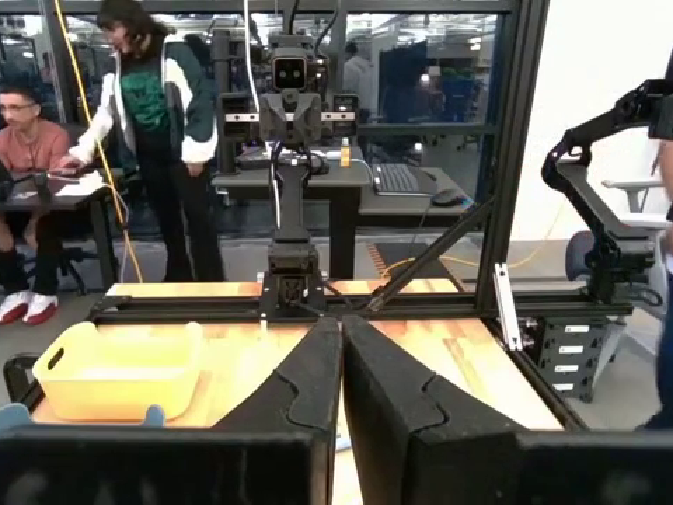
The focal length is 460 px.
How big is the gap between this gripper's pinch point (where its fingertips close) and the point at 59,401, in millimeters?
607

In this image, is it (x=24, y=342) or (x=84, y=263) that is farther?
(x=84, y=263)

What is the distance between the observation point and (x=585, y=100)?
327.6cm

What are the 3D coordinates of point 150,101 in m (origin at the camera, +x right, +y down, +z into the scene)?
(-0.765, -0.620, 1.808)

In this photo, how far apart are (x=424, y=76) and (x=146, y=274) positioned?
247.6cm

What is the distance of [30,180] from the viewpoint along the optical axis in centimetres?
198.9

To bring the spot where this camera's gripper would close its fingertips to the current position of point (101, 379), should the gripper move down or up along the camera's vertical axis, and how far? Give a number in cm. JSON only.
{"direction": "down", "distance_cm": 14.1}

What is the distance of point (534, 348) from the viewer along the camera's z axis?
0.898 m

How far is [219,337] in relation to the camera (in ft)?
2.528

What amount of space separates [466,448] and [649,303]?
3.570ft

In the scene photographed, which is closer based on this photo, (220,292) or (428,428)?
(428,428)

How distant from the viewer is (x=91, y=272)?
2.808 meters

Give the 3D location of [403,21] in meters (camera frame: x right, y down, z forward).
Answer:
(0.478, -1.686, 3.367)

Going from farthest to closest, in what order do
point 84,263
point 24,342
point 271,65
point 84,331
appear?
1. point 84,263
2. point 24,342
3. point 84,331
4. point 271,65

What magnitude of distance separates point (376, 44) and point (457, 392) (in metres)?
3.683

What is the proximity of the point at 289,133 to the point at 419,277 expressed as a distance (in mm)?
518

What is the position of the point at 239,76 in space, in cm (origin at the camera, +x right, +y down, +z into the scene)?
(-27.3, -48.9, 124.5)

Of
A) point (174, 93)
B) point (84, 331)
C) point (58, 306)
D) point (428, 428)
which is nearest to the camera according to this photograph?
point (428, 428)

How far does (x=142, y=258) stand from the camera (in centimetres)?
303.2

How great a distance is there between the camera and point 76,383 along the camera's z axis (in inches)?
21.75

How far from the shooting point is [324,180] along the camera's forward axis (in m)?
1.312

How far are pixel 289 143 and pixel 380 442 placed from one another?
533 millimetres

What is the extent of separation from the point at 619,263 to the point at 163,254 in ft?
9.352

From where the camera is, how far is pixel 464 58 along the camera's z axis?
348.9 cm

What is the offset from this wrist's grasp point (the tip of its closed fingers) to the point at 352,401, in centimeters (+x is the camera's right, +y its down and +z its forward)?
(0.2, 0.9, -2.2)

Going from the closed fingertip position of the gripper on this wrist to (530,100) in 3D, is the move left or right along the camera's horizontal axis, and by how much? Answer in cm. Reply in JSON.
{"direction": "right", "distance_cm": 29.9}

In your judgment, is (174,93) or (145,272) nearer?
(174,93)
